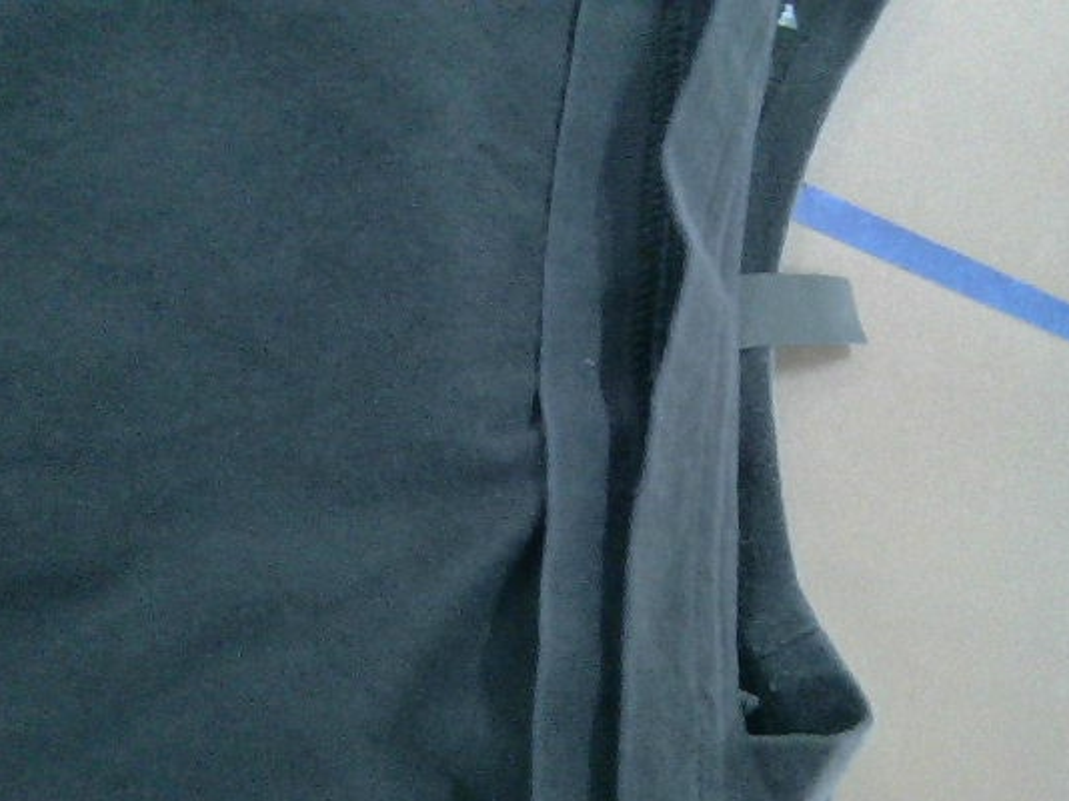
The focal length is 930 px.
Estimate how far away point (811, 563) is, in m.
0.203
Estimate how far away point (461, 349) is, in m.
0.173
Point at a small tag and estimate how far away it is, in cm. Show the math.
Location: (803, 313)
Opposite edges: (802, 275), (802, 347)
Size in the image = 347 - 275 = 72 px
Actual size ≈ 1.6 cm
Distance from the camera = focal length × actual size / size in the image = 930 × 1.6 / 72 = 20.7 cm
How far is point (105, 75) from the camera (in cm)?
15.6
